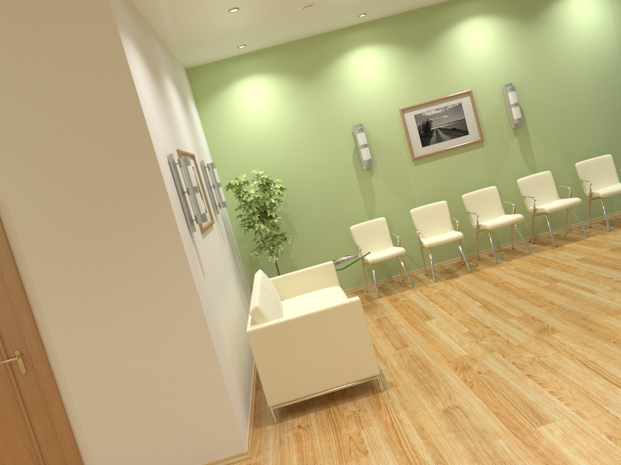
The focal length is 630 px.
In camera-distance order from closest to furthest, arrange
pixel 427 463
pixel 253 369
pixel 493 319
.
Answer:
pixel 427 463, pixel 493 319, pixel 253 369

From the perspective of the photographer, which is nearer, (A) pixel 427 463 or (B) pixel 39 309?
(A) pixel 427 463

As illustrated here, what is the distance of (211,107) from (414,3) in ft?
9.32

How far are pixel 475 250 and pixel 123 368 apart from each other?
218 inches

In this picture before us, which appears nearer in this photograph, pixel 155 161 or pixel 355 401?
pixel 155 161

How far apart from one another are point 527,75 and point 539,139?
0.86m

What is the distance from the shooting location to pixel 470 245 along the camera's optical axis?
27.6 ft

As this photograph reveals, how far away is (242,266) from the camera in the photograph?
814 cm

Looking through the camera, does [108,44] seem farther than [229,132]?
No

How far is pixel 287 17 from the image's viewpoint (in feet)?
21.9

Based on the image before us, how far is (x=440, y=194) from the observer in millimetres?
8306

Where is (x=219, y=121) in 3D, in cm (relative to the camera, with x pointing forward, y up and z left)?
(804, 141, 116)

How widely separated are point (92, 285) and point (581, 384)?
3.18 metres

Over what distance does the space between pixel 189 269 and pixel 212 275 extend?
0.94 metres

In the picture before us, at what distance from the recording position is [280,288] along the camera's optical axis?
21.5 feet

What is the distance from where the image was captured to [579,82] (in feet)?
27.2

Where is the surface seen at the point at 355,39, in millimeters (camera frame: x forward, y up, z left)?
(8057, 2489, -583)

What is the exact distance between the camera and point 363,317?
463 centimetres

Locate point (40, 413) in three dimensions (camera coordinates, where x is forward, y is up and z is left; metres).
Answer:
(4.12, -1.18, 1.75)

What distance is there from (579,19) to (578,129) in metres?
1.44

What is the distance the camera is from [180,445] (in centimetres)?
419

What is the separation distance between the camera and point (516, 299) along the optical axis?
6039 millimetres

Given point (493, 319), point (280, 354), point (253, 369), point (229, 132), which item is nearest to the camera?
point (280, 354)
